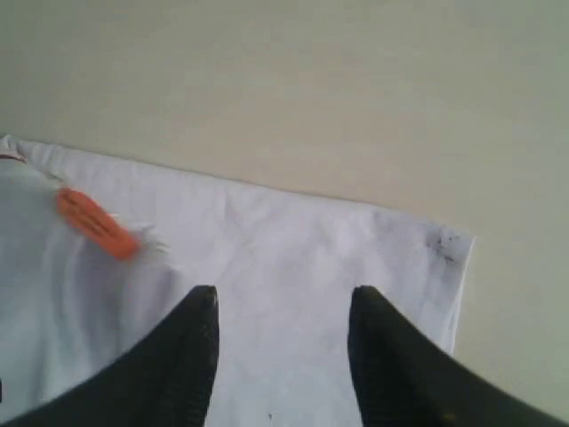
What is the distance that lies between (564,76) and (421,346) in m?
0.29

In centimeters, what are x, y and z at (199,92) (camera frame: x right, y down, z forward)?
(-6.7, -8.3, 35.1)

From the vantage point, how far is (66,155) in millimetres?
344

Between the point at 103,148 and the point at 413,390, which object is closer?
the point at 413,390

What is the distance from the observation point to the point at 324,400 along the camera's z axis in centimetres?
29.5

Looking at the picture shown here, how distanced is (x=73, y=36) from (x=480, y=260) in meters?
0.37

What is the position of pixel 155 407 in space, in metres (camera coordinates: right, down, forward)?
(-0.019, 0.031, 0.065)

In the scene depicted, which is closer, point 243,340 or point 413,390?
point 413,390

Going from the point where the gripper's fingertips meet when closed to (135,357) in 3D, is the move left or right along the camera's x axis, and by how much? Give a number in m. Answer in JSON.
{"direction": "left", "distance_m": 0.026}

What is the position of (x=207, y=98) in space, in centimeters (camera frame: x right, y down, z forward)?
(-6.0, -7.8, 34.9)

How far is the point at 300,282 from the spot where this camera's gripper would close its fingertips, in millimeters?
193

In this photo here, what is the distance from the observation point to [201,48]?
0.36 meters

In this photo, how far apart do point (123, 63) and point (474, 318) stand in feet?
1.09

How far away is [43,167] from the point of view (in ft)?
1.05

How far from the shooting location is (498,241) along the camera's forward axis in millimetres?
292

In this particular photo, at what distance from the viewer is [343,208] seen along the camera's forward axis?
1.028ft

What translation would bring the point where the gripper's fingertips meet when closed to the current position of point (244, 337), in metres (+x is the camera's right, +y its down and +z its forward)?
(-0.026, 0.065, 0.182)

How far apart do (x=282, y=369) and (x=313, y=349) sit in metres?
0.03

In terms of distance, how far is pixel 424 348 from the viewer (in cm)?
8.5

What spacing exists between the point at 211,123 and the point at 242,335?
16.1 cm

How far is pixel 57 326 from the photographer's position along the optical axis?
324 mm

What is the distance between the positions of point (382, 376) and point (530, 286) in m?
0.24

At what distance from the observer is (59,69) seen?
38.0 cm

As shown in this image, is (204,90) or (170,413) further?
(204,90)

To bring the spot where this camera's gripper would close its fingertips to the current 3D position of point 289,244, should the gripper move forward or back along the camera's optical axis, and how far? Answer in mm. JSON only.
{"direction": "forward", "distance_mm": 194}
